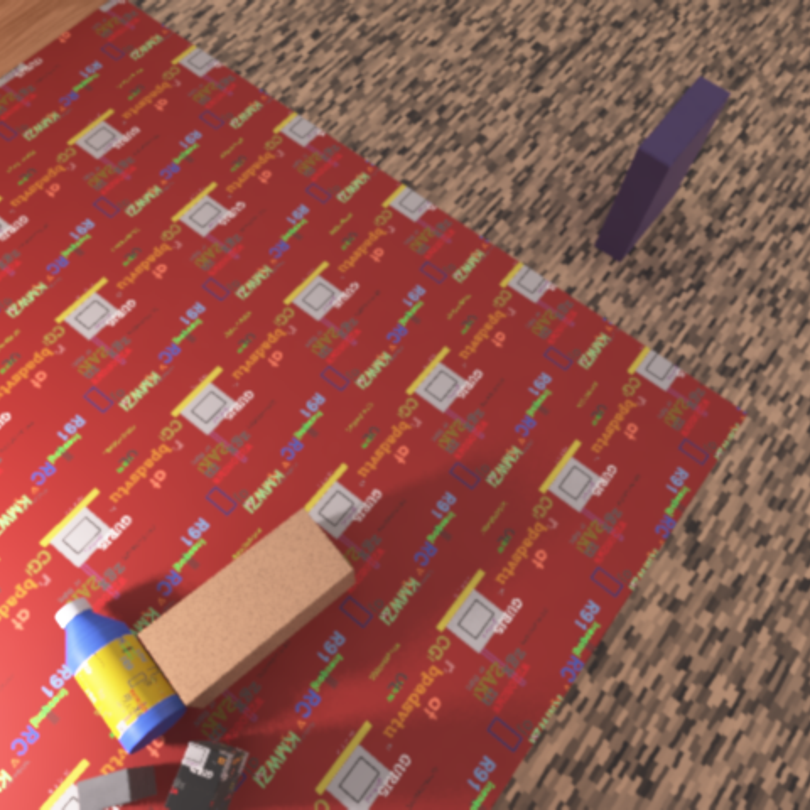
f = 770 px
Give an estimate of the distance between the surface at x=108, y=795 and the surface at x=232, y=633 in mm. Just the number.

155

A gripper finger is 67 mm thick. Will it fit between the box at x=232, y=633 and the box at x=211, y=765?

No

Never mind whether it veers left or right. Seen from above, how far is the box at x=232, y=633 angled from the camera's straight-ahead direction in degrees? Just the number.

45

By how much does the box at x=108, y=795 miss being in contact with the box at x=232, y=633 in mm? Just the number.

63

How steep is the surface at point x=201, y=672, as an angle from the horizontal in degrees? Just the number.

0

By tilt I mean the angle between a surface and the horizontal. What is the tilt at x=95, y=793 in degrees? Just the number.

0

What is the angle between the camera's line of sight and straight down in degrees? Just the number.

23

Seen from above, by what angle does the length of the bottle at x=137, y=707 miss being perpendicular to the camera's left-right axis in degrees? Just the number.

46

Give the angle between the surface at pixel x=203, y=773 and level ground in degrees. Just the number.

0

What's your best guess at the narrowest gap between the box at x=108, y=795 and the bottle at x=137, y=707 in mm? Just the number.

12

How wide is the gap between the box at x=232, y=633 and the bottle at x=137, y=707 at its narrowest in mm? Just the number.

8

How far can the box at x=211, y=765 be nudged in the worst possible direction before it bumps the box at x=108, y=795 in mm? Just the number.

32

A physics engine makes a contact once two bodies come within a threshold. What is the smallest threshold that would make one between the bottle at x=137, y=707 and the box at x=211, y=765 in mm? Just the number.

37

